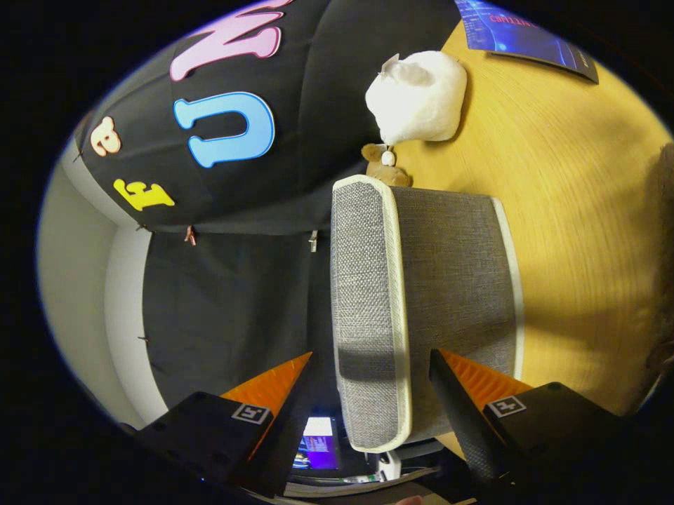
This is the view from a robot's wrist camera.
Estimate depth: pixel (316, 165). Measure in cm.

About 74.6 centimeters.

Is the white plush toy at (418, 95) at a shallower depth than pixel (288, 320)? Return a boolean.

True

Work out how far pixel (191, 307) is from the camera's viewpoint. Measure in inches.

Roughly 42.0 inches from the viewpoint.

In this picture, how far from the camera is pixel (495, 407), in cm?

Around 5.2 centimeters.

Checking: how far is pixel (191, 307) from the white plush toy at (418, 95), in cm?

roughly 137.6 centimeters

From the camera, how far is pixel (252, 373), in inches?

37.7 inches, roughly.

